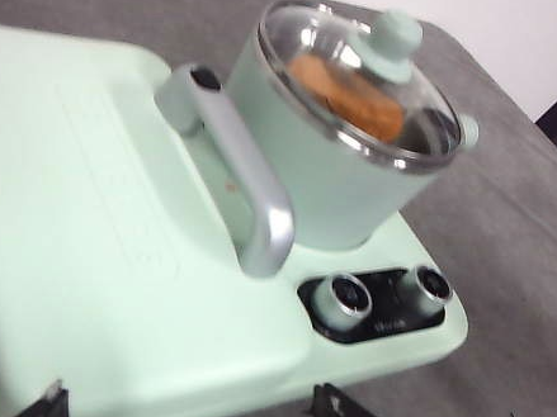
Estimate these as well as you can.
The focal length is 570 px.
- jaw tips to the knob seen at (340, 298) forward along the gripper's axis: 216 millimetres
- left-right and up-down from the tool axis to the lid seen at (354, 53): 100 millimetres to the right, 69 millimetres up
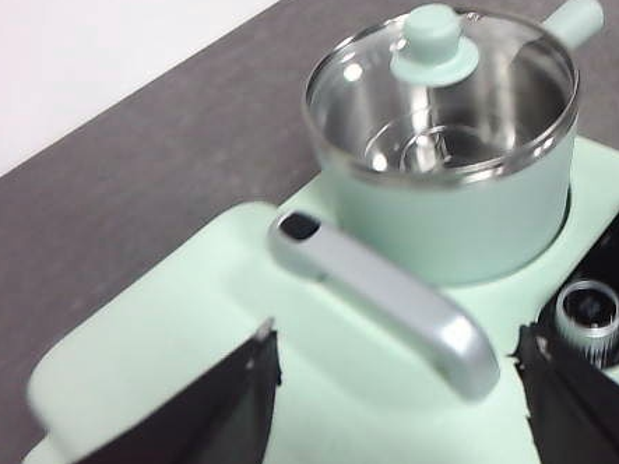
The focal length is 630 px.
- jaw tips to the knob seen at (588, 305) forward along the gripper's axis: 185 millimetres
